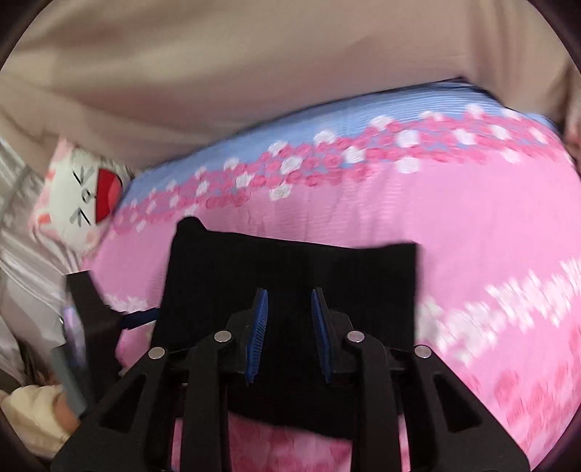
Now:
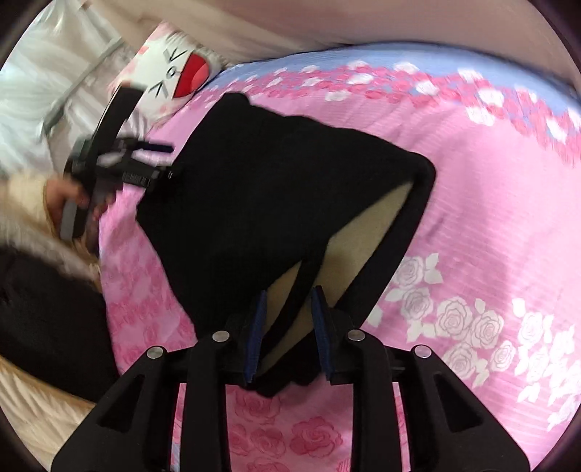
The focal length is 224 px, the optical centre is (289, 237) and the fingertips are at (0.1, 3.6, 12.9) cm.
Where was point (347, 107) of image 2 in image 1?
[298, 203]
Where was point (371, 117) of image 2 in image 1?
[326, 208]
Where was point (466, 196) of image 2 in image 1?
[432, 246]
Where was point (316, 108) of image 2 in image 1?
[269, 212]
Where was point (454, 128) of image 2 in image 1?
[396, 189]
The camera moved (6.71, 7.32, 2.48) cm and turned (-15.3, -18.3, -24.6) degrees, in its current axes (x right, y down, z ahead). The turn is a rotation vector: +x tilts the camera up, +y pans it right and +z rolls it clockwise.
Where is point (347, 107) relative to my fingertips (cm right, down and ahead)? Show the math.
Match in image 1: (298, 203)
Lens distortion: too large to triangulate
Depth by eye ≈ 24.8 cm
Right of the camera ≈ 7.6 cm
Down from the camera ≈ -16.9 cm
Offset = (right, down, depth) − fingertips = (7.6, -16.9, 24.8) − (0.1, 3.6, 12.9) = (7.5, -20.5, 11.9) cm
Is that point where the fingertips would close? no
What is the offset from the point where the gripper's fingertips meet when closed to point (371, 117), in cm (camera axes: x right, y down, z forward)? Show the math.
Match in image 1: (326, 208)
Lens distortion: too large to triangulate
Depth by eye ≈ 22.0 cm
Right of the camera ≈ 9.5 cm
Down from the camera ≈ -13.9 cm
Offset = (right, down, depth) − fingertips = (9.5, -13.9, 22.0) − (0.1, 3.6, 12.9) = (9.4, -17.5, 9.1) cm
Is that point where the fingertips would close? no
